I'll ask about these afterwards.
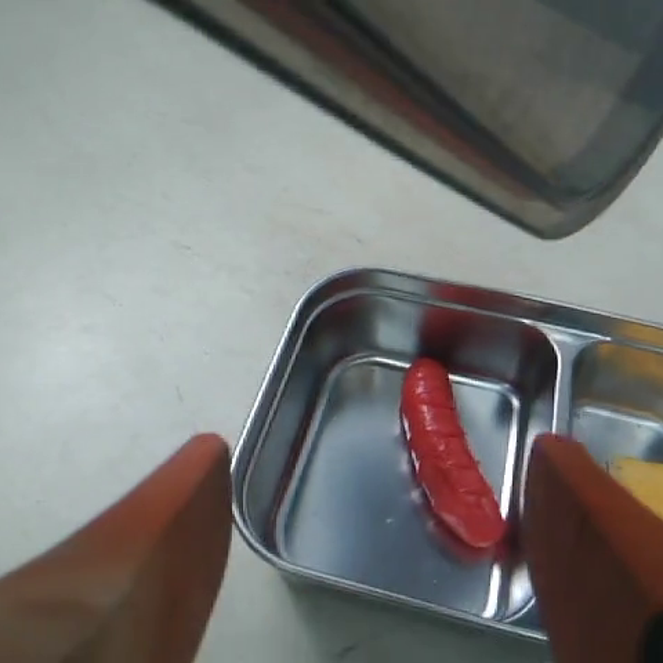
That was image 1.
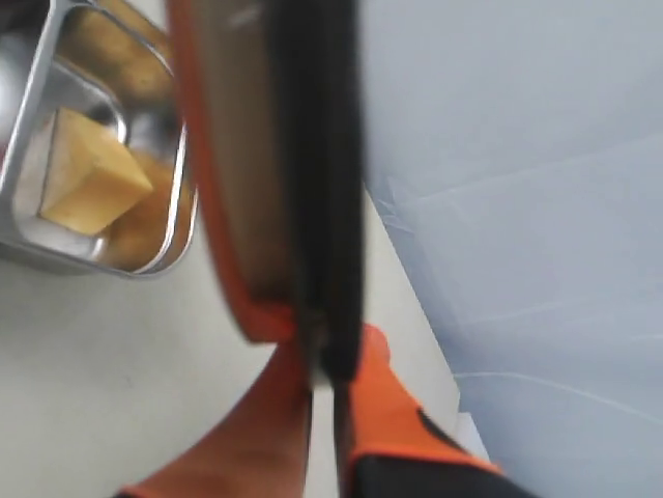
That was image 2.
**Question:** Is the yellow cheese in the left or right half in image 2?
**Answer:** left

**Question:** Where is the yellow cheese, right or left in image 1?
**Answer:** right

